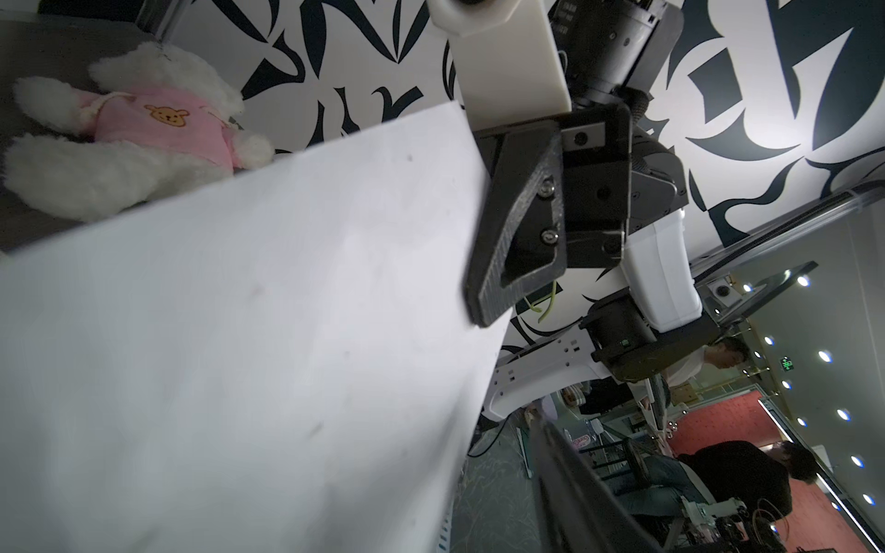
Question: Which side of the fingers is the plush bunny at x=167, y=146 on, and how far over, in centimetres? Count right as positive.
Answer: -32.0

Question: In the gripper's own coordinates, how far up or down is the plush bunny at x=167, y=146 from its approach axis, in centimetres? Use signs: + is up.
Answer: 4.3

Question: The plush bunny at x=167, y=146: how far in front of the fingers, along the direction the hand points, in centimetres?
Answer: 30.5

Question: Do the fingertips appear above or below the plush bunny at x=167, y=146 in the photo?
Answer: below

